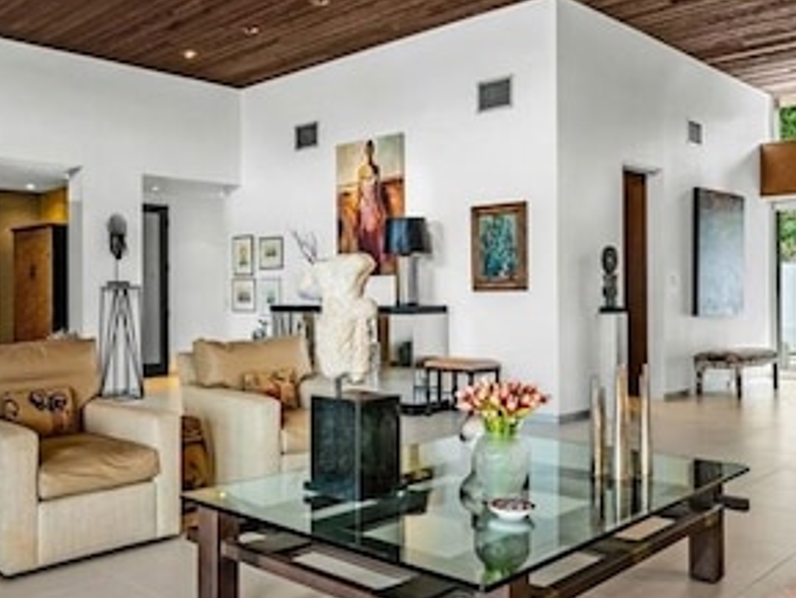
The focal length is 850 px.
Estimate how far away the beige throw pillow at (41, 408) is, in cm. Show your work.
Endpoints: (2, 414), (80, 409)
True size ≈ 36.6 cm
Size in pixels = √((80 − 2)² + (414 − 409)²) = 78 px
Distance = focal length × true size ÷ size in pixels = 850 × 36.6 ÷ 78 = 398.8 cm
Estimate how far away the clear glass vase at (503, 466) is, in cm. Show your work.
Endpoints: (486, 431), (486, 502)
True size ≈ 24.3 cm
Size in pixels = 502 − 431 = 71 px
Distance = focal length × true size ÷ size in pixels = 850 × 24.3 ÷ 71 = 290.9 cm
